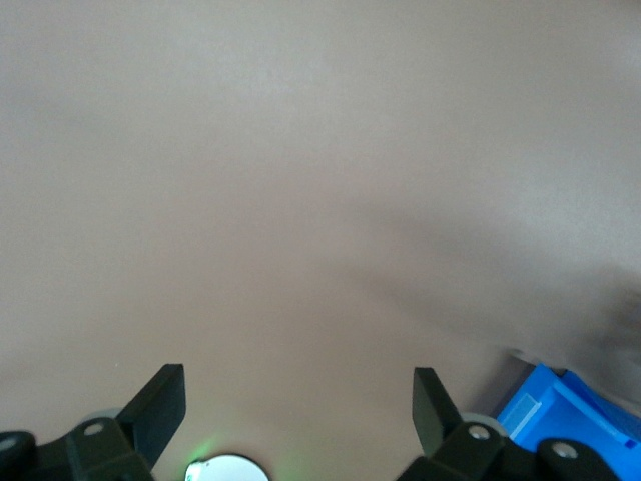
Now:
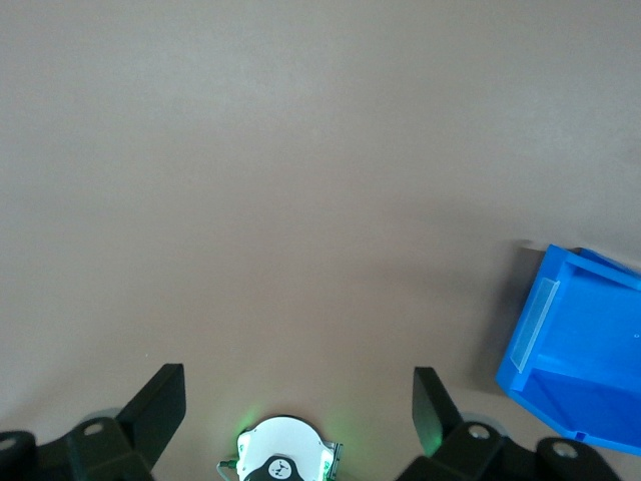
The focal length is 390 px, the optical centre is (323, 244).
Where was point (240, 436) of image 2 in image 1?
[191, 465]
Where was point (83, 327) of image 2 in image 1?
[57, 320]
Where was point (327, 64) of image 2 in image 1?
[374, 135]
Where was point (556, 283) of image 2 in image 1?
[537, 403]
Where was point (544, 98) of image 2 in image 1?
[570, 224]
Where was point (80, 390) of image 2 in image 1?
[36, 380]
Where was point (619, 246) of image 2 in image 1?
[602, 376]
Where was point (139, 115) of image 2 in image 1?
[172, 131]
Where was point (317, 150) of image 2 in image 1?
[342, 214]
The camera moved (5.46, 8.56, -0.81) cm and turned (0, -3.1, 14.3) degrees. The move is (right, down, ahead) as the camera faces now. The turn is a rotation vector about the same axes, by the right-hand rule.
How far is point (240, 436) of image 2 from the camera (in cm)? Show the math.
Match in image 1: (191, 465)
Lens distortion: small
With the camera's turn undone = (191, 465) rotated by (0, 3.1, -14.3) degrees = (271, 485)
Shift in y = 485 − 436 = 49 px
Pixels from centre = 485 − 244 = 241 px
Depth = (focal length × move down − pixels from centre × move ahead) / shift = (390 × 8.56 − 241 × (-0.81)) / 49 = (3338.4 − (-195.21)) / 49 = 3533.61 / 49 = 72.1 cm
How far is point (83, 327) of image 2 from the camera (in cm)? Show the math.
Match in image 1: (57, 320)
Lens distortion: small
With the camera's turn undone = (57, 320) rotated by (0, 3.1, -14.3) degrees = (112, 376)
Shift in y = 376 − 327 = 49 px
Pixels from centre = 376 − 244 = 132 px
Depth = (focal length × move down − pixels from centre × move ahead) / shift = (390 × 8.56 − 132 × (-0.81)) / 49 = (3338.4 − (-106.92)) / 49 = 3445.32 / 49 = 70.3 cm
